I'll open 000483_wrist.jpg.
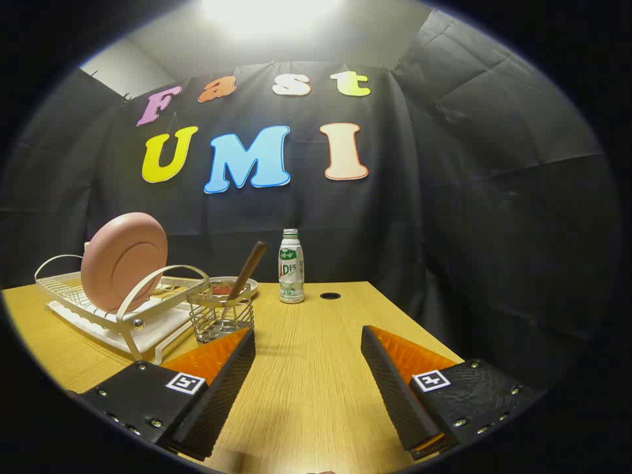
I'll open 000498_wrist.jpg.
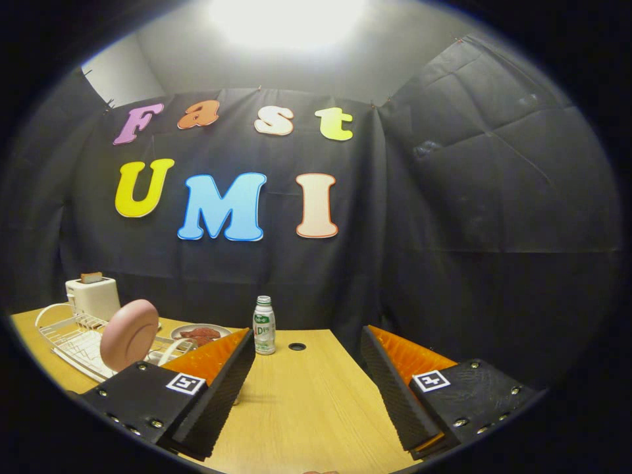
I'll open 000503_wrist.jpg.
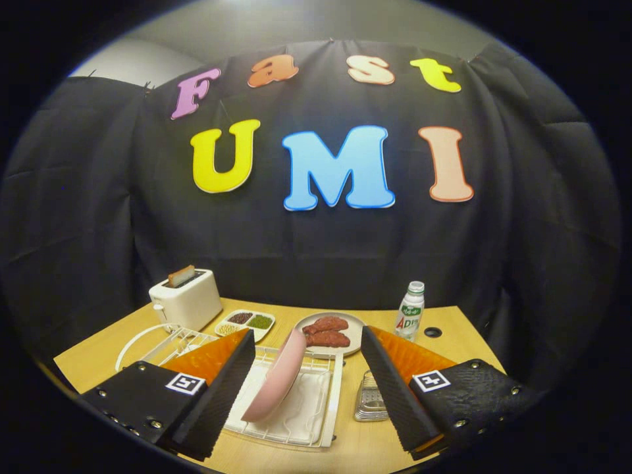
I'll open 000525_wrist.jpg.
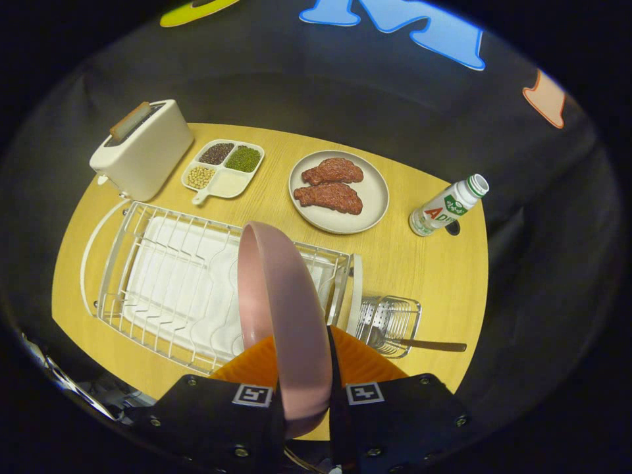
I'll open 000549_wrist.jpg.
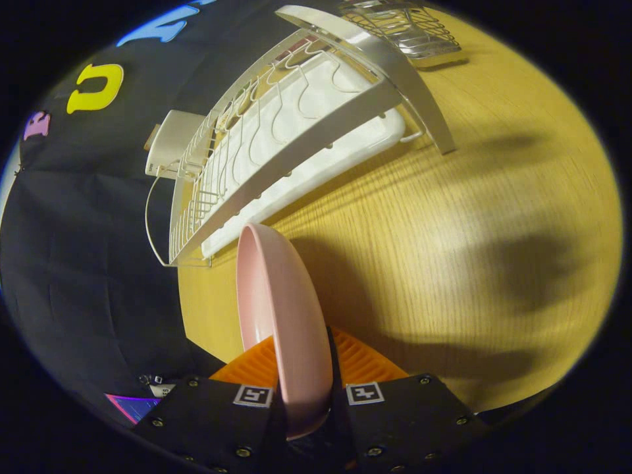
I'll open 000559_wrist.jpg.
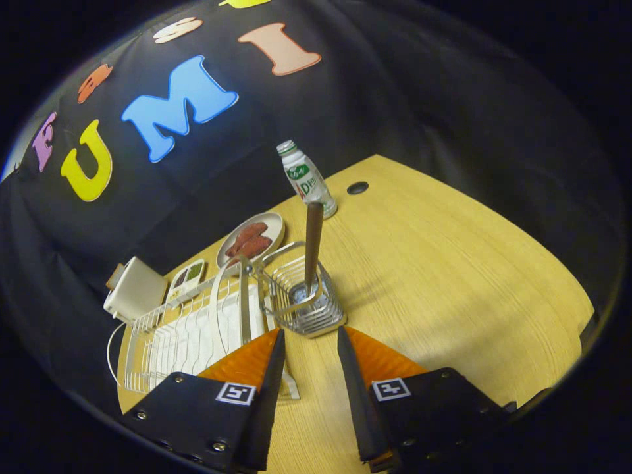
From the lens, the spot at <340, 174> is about 64 centimeters away.
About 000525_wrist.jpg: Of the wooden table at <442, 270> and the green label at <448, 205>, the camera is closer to the green label.
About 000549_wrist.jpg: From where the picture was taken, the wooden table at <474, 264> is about 9 centimeters away.
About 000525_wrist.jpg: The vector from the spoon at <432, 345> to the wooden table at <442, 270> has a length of 24 centimeters.
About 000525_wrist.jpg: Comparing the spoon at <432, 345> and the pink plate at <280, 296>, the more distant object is the spoon.
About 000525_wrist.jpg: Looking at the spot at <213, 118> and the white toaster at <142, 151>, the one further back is the spot at <213, 118>.
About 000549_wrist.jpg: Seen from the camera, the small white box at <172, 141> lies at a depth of 38 centimeters.
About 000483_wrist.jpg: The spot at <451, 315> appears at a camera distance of 54 centimeters.
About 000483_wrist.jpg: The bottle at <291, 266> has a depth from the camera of 48 centimeters.
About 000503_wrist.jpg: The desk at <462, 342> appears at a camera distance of 40 centimeters.
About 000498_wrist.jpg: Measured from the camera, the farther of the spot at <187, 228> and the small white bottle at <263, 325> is the spot at <187, 228>.
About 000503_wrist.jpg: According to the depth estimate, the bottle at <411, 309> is 41 centimeters from the camera.
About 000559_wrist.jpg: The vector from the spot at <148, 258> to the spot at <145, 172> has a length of 39 centimeters.
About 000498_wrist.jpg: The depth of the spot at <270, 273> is 77 centimeters.
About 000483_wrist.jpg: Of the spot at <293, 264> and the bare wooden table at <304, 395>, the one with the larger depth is the spot at <293, 264>.
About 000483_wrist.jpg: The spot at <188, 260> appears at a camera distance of 73 centimeters.
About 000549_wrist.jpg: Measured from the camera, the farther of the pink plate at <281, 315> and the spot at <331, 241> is the spot at <331, 241>.
